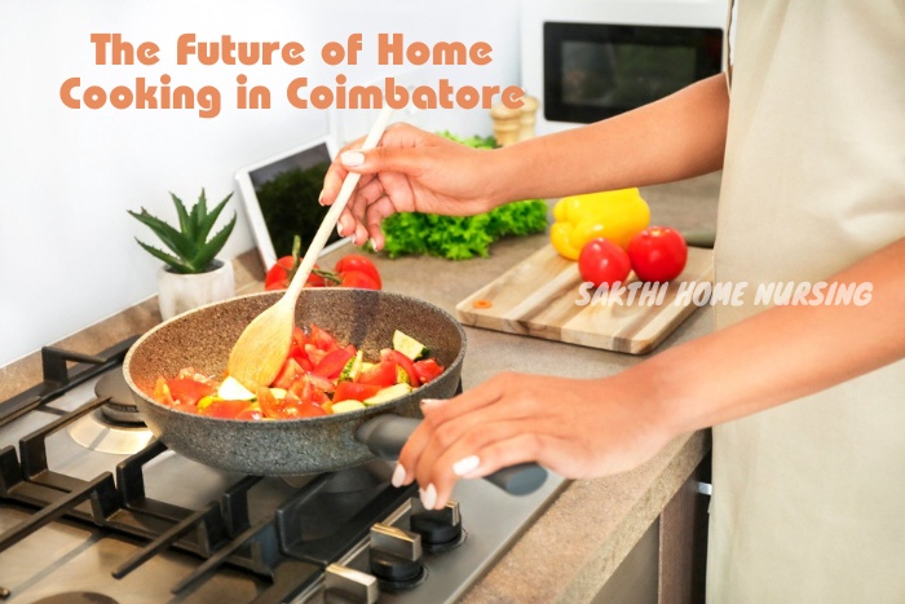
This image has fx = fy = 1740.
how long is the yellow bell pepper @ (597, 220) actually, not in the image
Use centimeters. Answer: around 10.2 cm
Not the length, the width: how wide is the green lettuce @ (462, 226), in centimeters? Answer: around 17.1 cm
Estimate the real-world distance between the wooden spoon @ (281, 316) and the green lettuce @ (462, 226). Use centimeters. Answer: around 44.2 cm
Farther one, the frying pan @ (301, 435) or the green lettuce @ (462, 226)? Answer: the green lettuce
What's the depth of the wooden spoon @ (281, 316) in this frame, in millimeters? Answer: around 1387 mm
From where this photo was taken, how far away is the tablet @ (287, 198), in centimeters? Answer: around 175.4 cm
